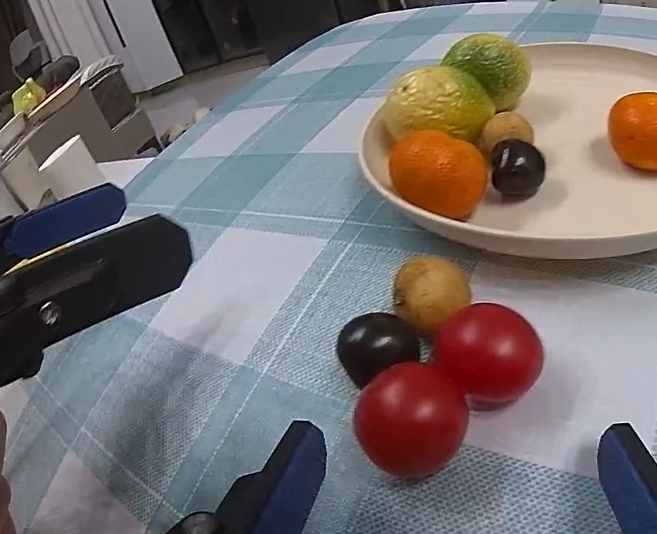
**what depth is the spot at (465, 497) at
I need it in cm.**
11.9 centimetres

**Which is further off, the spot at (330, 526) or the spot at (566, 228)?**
the spot at (566, 228)

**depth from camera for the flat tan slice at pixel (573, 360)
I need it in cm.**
flat tan slice not found

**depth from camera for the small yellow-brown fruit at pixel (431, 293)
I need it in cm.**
14.5 centimetres

